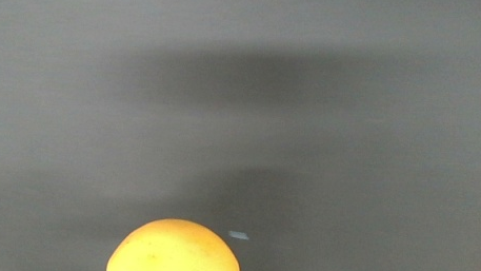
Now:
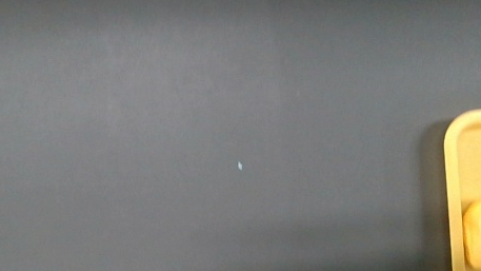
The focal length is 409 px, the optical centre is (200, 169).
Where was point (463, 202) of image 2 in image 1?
out of view
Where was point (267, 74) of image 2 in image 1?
[328, 72]
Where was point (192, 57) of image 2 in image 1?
[172, 10]
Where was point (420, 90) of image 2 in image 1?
out of view
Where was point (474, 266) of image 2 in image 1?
out of view
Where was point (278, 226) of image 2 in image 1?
out of view
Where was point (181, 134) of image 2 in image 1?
[133, 171]
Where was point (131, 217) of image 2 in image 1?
out of view
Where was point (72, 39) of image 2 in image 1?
out of view
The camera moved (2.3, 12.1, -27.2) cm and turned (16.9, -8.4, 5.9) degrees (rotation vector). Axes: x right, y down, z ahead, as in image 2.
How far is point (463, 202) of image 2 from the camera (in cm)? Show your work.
Match in image 1: out of view, so can't triangulate
Depth ≈ 49.5 cm
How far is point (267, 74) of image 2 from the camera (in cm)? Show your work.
Match in image 1: (328, 72)
Lens distortion: small
Without the rotation = (328, 72) rotated by (-16.9, 8.4, -5.9) degrees = (388, 176)
Shift in x = 388 − 267 = 121 px
Pixels from centre = 388 − 200 = 188 px
Depth = (focal length × move right − pixels from centre × move ahead) / shift = (409 × 2.3 − 188 × (-27.2)) / 121 = (940.7 − (-5113.6)) / 121 = 6054.3 / 121 = 50.0 cm
